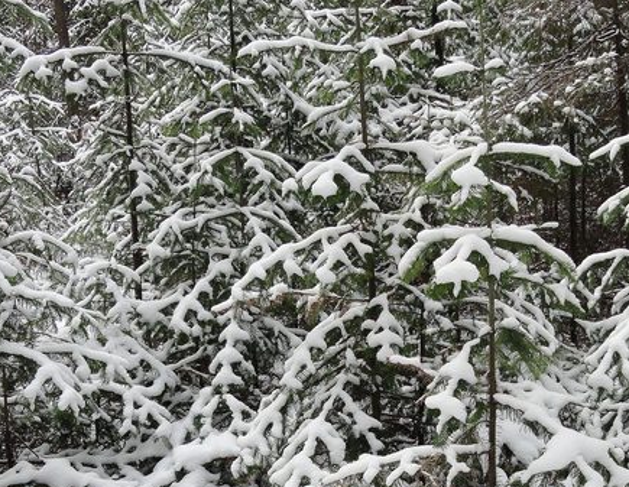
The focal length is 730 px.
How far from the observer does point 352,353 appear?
3.72 metres

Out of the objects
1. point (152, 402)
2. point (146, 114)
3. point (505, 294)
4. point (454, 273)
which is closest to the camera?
point (454, 273)

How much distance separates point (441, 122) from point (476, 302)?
1.42m

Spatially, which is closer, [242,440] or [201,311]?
[242,440]

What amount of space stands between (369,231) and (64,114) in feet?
10.7

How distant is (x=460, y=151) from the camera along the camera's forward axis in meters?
2.77

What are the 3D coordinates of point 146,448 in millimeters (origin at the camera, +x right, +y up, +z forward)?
(-949, -1188, 4275)

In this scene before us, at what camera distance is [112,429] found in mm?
4370

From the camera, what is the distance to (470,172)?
263 centimetres

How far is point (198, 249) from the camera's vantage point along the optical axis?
4692 mm

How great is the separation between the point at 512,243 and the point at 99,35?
3.69 metres

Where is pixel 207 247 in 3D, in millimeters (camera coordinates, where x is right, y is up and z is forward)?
(-647, -37, 4689)

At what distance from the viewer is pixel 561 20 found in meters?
4.97

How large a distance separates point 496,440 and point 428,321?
112 centimetres

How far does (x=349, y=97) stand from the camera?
4184 millimetres

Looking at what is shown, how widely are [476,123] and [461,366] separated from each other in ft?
5.90

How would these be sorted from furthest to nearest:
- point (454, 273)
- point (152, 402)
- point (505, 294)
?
point (152, 402)
point (505, 294)
point (454, 273)

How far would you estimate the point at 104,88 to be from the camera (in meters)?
5.09

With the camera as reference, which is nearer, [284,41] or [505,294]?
[505,294]

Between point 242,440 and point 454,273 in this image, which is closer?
point 454,273

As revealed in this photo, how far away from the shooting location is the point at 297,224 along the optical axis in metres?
4.97

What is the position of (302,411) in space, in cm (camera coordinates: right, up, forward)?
(-5, -88, 378)

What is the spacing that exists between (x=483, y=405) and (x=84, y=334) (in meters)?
2.62
